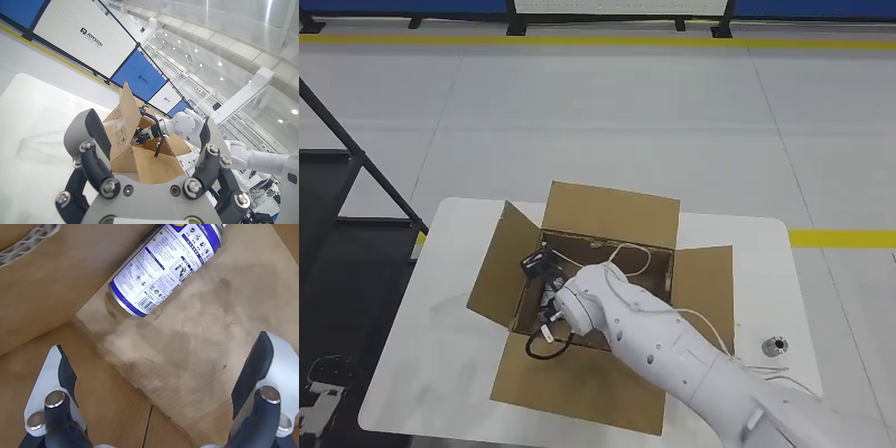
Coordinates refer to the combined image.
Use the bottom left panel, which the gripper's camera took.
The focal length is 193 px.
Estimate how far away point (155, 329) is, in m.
0.210
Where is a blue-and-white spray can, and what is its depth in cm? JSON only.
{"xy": [168, 258], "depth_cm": 14.8}
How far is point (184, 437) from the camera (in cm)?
25.0
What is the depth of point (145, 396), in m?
0.240
